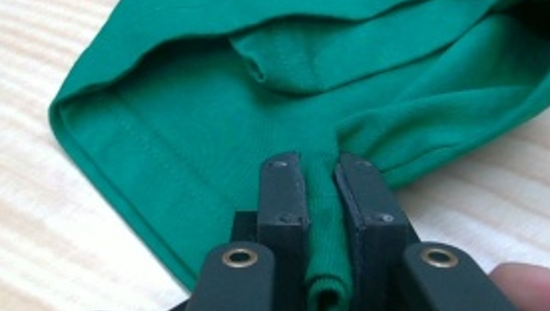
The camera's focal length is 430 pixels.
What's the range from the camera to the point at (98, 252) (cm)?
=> 11.4
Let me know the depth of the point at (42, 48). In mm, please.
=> 161
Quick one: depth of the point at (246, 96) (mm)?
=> 127
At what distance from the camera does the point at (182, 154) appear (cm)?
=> 11.3
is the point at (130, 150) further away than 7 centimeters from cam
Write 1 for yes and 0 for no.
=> 1
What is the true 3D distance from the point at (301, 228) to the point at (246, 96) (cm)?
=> 6.2
